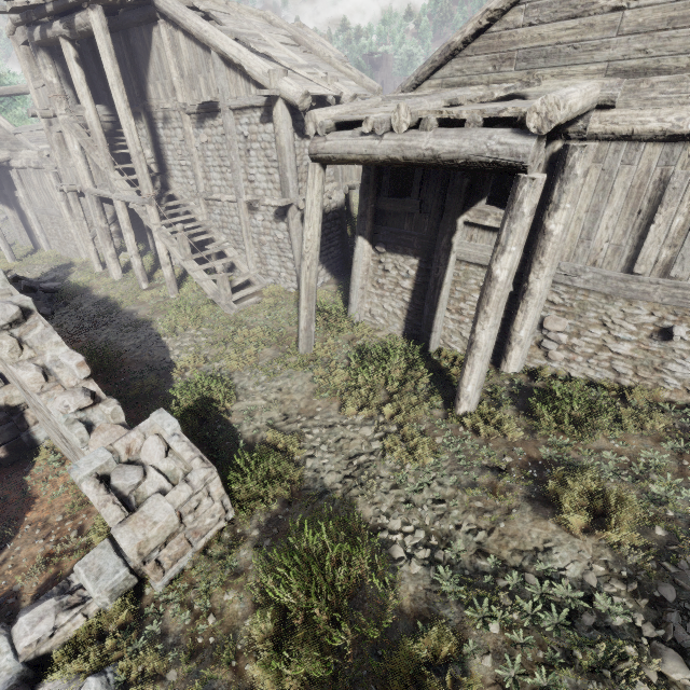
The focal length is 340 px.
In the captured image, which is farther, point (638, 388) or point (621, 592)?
point (638, 388)

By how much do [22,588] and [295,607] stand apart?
457 cm

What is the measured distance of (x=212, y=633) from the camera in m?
4.25

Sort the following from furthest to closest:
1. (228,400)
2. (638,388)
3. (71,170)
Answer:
(71,170) > (228,400) > (638,388)

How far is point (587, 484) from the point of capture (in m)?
4.82

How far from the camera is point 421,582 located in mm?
4277

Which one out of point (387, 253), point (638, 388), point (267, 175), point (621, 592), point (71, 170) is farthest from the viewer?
point (71, 170)

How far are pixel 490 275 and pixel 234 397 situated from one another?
6.27 m

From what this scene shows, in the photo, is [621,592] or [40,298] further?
[40,298]

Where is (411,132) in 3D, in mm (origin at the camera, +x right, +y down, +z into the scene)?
(1134, -3640, 5898)

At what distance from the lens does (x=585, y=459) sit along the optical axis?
5441mm

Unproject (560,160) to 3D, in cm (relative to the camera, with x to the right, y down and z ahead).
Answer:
(383, -329, 614)

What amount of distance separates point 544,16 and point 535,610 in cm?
875

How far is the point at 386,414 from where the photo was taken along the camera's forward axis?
714 centimetres

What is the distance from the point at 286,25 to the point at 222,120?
582 centimetres

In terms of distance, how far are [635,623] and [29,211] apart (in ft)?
100

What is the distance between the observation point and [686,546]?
398cm

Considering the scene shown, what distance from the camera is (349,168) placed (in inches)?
548

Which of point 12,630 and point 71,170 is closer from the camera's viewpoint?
point 12,630

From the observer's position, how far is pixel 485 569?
14.2 ft

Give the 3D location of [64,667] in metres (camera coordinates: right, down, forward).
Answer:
(-3.26, 3.75, 4.01)

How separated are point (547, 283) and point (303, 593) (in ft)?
22.2

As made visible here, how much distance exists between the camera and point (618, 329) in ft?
21.4
